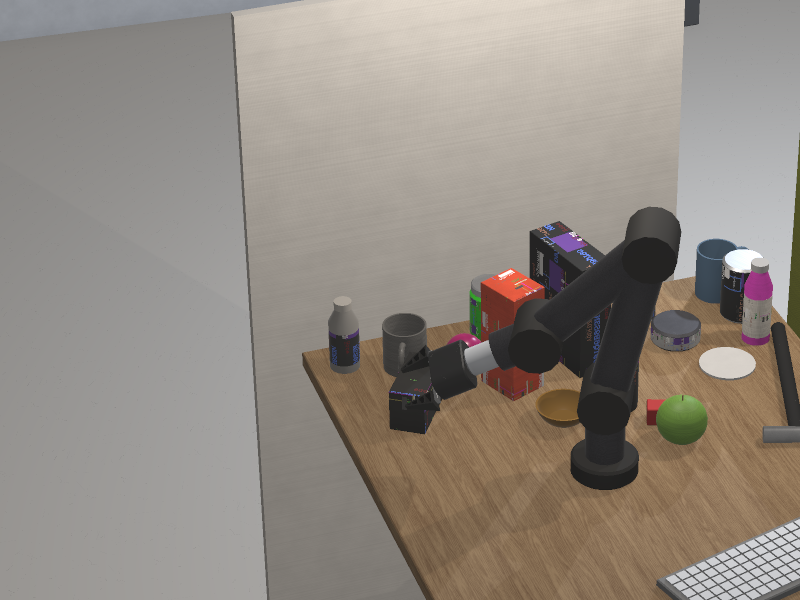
[INFO] line length the mug near column 402, row 339 to the spot at column 649, row 298: 0.6 m.
[INFO] the can near column 675, row 330 distance from viewpoint: 4.5 m.
[INFO] the spot at column 9, row 39 to the bottle near column 757, row 304 straight line: 3.6 m.
[INFO] the mug near column 402, row 339 depth value: 4.4 m.
[INFO] the bottle near column 757, row 304 observed depth: 4.4 m.
[INFO] which nearer the spot at column 649, row 298 vs the spot at column 778, row 298: The spot at column 649, row 298.
[INFO] viewer distance to the spot at column 692, row 399: 4.2 m.
[INFO] the spot at column 585, row 317 depth from viewpoint: 4.0 m.
